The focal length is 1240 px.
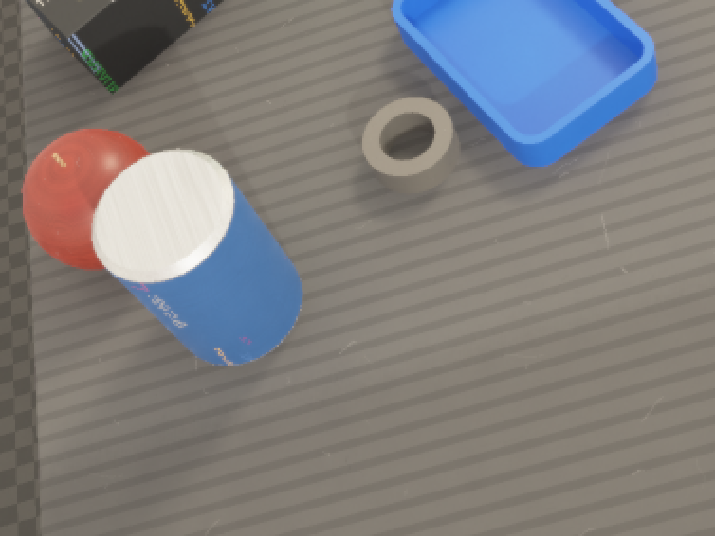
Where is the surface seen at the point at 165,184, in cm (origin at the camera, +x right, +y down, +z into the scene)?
(-9.3, -4.1, 60.5)

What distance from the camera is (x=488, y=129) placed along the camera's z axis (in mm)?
698

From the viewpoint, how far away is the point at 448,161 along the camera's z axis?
68.5cm

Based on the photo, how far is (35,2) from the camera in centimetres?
76.4

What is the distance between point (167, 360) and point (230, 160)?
13.1cm

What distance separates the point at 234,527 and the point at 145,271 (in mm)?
144

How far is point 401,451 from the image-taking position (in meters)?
0.62

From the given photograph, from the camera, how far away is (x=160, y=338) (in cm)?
69.8

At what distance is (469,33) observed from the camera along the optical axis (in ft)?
2.40

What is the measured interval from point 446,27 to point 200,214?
0.749ft

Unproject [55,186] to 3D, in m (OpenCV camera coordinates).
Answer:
(-0.163, -0.044, 0.674)

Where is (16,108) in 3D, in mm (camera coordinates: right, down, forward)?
(-581, -271, 2131)

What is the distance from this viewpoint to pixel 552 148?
0.67 metres

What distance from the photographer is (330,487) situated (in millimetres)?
626

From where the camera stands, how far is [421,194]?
2.270ft
